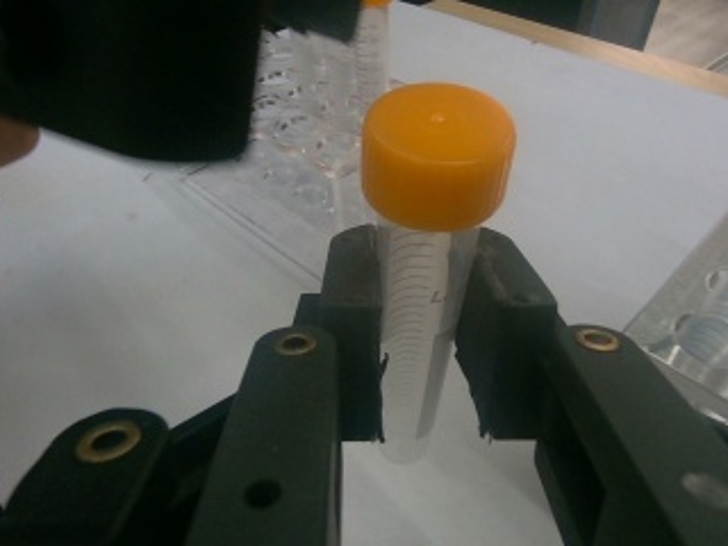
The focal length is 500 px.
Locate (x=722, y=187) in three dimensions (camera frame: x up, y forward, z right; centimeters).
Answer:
(5.2, 28.9, 21.7)

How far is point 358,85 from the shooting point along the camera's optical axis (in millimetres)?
236

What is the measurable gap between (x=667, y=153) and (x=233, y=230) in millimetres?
282

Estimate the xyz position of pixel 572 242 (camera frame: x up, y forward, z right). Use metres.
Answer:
(0.017, 0.261, 0.112)

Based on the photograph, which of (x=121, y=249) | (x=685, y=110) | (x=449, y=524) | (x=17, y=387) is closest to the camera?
(x=449, y=524)

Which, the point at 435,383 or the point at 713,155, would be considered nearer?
the point at 435,383

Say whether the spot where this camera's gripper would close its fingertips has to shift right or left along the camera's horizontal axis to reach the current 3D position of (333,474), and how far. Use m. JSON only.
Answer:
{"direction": "left", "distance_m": 0.016}

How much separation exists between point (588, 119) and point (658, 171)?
0.236 feet

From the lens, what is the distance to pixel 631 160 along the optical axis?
313 millimetres

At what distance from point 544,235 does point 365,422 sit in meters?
0.214

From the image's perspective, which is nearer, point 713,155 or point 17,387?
point 17,387

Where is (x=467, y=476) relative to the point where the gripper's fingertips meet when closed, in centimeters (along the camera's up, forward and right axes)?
(-6.5, 6.5, 2.5)

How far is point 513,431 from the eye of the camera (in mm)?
82

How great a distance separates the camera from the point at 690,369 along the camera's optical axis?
0.399ft

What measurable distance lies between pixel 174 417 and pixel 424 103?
179 millimetres

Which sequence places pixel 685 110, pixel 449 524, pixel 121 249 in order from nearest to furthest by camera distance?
pixel 449 524
pixel 121 249
pixel 685 110

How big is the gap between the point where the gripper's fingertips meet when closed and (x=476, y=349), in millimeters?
29

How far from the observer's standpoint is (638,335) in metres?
0.129

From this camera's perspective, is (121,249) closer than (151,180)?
Yes

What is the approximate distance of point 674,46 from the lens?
2170 mm

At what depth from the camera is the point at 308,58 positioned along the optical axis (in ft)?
0.847

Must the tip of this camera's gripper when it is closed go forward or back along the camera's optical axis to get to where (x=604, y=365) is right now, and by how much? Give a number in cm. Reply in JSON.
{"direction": "back", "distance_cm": 4.5}

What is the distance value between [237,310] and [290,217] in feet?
0.224

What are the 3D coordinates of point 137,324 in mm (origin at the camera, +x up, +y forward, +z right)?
(-24, 234, -106)

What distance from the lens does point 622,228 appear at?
10.50 inches

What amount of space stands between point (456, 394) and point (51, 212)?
257 millimetres

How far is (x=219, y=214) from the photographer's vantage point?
28.9 centimetres
